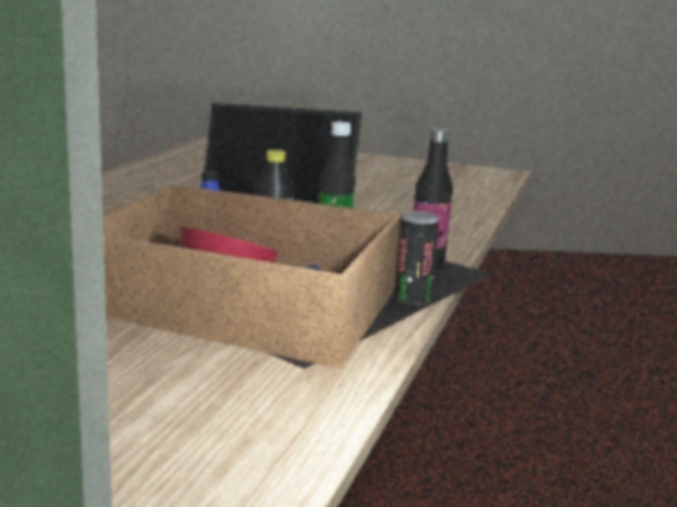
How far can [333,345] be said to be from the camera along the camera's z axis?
3.227 feet

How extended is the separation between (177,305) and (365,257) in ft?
0.839

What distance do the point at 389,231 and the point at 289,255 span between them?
208mm

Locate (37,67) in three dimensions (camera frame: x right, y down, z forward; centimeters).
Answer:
(-10.7, -6.6, 26.5)

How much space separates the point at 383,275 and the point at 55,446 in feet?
2.831

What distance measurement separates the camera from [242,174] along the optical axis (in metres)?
1.676

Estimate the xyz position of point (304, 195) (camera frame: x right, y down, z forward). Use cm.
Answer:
(-7.3, -12.1, 165.5)

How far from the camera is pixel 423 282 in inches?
46.71

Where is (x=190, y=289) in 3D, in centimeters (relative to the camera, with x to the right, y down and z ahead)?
(-19.4, 4.8, 102.0)

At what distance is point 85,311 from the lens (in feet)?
0.979

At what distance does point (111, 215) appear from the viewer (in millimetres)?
1137

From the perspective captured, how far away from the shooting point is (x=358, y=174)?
1993 mm

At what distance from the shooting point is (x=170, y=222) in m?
1.330

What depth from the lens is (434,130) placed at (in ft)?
4.249

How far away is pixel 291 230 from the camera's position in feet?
4.183

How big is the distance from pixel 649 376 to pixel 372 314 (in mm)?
1762
